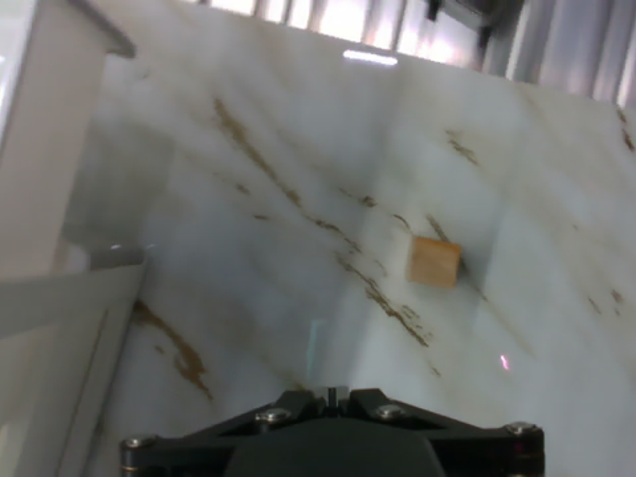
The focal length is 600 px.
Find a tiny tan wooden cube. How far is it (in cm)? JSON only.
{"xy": [435, 256], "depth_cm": 40.5}
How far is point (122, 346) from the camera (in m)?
0.441
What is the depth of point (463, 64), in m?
0.420
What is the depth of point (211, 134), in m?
0.436
